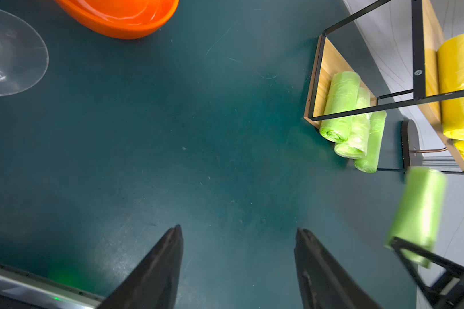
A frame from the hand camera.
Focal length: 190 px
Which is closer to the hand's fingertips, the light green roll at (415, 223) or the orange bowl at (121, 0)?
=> My pick is the orange bowl.
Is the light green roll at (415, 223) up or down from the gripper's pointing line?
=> It's down in the gripper's frame.
